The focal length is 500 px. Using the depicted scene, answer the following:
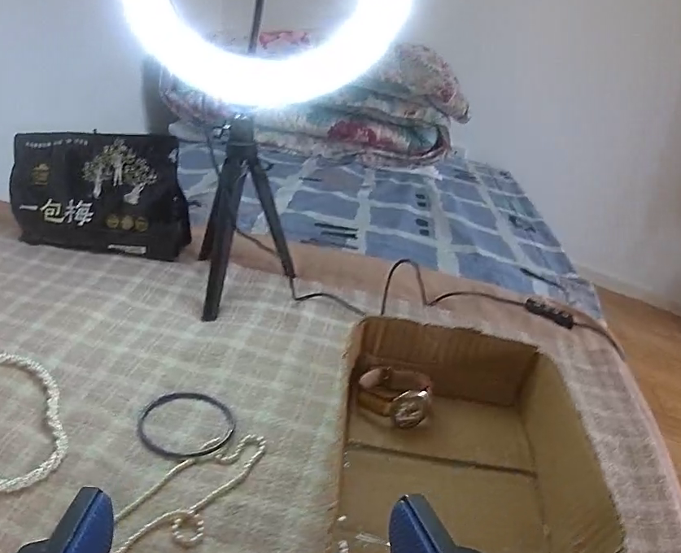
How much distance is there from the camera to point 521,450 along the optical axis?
36.5cm

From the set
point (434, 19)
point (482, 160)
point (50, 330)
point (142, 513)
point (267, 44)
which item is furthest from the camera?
point (482, 160)

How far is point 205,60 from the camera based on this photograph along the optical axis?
43.0cm

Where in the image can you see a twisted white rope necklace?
[3, 428]

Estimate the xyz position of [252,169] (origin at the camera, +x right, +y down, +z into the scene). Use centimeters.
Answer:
(-8.5, -11.0, 49.6)

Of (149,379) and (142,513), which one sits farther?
(149,379)

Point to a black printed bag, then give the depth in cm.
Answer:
(101, 189), 54.2 cm

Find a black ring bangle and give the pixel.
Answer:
[186, 424]

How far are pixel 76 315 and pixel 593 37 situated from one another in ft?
5.57

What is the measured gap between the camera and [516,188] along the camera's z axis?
135.9 centimetres

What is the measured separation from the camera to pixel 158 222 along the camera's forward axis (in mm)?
549

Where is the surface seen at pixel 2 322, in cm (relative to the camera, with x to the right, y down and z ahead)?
(-32.3, 3.4, 40.2)

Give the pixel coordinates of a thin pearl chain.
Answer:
[221,490]

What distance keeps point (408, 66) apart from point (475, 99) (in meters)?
0.57

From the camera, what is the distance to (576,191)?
1.62 m

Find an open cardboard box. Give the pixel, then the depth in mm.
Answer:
(581, 449), 305 mm

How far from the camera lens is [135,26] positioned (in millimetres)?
413

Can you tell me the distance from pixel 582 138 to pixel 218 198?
1.47 m

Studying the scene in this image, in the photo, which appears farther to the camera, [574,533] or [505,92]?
[505,92]

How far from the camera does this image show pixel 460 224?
0.91m

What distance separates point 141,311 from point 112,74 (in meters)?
0.81

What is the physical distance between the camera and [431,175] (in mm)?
1261

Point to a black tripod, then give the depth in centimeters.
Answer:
(222, 237), 48.3 centimeters
